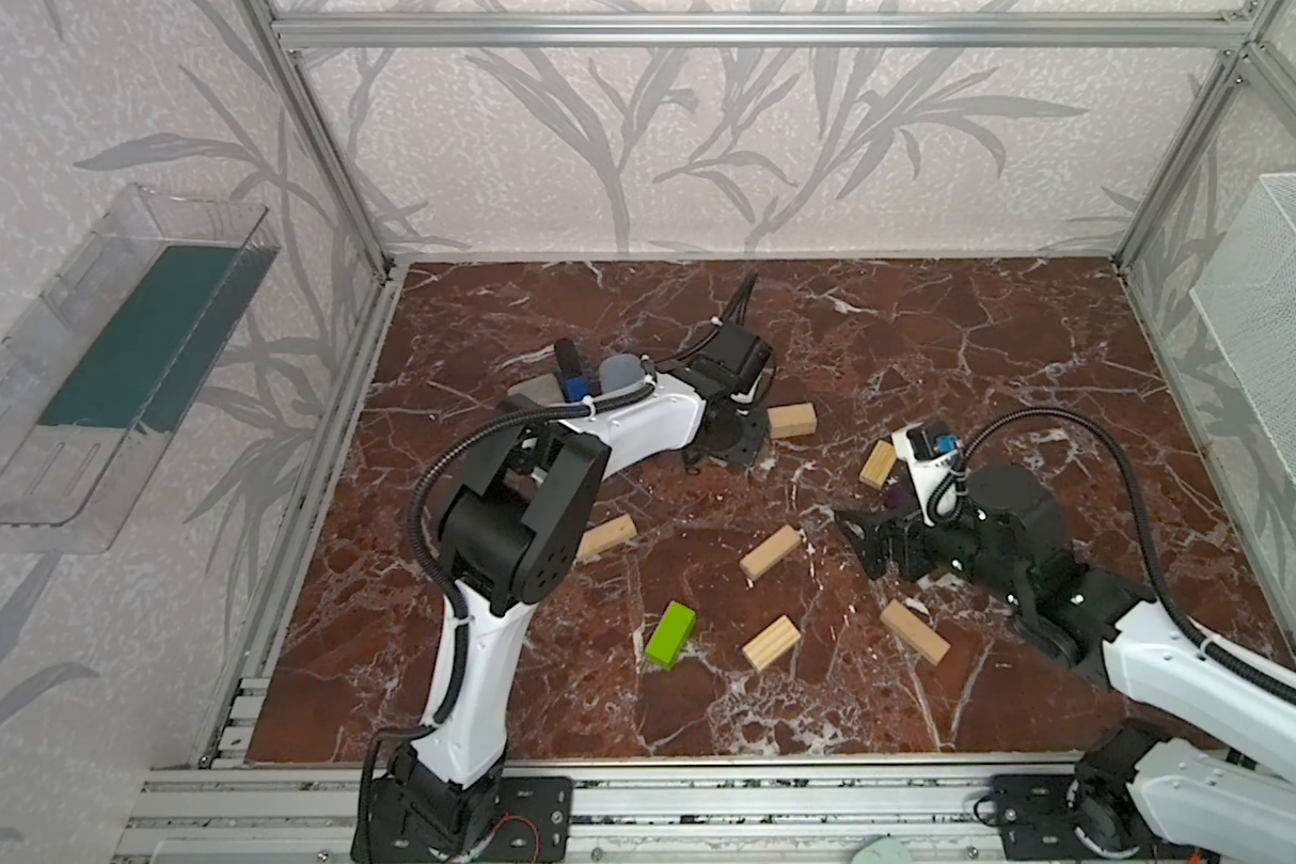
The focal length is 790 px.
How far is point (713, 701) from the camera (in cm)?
82.7
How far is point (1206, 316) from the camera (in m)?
0.91
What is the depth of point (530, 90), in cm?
105.5
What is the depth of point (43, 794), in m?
0.67
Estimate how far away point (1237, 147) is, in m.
1.04
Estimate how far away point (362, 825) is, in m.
0.71
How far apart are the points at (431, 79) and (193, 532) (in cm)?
61.0
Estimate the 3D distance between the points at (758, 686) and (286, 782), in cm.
48.2
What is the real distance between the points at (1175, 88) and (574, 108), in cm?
81.2
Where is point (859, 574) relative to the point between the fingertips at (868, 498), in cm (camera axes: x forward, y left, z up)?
7.6, -0.4, -10.4
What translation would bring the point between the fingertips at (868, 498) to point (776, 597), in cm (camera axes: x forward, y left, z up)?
6.1, 9.4, -12.6
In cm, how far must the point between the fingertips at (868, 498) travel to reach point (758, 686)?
23.2
